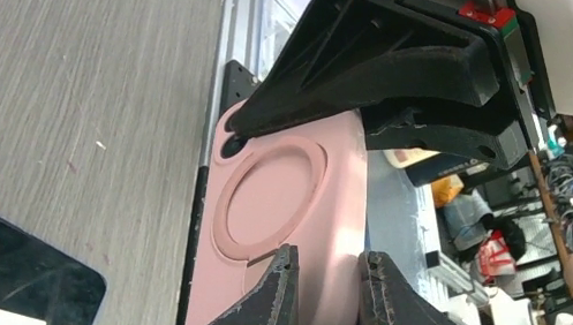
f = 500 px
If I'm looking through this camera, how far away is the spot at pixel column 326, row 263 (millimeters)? ~150 millimeters
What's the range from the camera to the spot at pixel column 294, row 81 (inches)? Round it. ~9 inches
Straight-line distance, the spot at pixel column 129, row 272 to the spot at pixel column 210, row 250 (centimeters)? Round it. ~22 centimeters
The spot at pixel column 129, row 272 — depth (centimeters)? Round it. ~39 centimeters
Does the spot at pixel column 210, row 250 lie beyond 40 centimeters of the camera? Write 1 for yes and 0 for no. 0
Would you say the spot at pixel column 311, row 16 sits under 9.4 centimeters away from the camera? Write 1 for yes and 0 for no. 0
